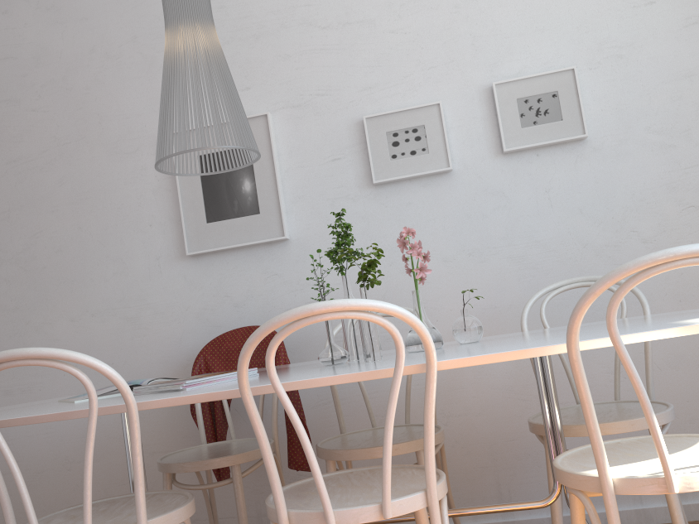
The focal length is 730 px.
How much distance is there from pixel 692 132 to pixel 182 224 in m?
2.00

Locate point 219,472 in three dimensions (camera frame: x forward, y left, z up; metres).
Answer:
(2.76, 0.49, -0.80)

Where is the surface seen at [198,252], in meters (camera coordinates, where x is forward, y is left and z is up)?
(2.99, 0.62, 0.04)

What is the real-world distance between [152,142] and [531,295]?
168 centimetres

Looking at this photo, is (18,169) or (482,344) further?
(18,169)

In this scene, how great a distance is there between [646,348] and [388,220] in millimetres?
1083

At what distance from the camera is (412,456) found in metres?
2.85

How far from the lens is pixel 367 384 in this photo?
290cm

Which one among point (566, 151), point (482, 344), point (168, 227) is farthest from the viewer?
point (168, 227)

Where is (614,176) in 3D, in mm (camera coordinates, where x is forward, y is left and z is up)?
(2808, -995, 320)

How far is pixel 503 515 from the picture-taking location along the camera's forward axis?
279 cm

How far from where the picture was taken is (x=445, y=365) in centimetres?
148

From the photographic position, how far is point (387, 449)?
1.42 m

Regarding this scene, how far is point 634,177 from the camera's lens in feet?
9.18

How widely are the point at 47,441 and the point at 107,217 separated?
1.00 m

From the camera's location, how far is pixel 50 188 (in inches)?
125

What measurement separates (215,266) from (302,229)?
40 centimetres

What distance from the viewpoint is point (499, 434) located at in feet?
9.22

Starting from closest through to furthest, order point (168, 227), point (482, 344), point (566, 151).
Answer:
point (482, 344) < point (566, 151) < point (168, 227)

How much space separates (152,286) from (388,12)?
148 centimetres

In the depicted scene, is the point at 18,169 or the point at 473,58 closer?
the point at 473,58

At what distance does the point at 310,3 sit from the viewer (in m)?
3.04

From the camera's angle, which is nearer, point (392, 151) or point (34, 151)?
point (392, 151)
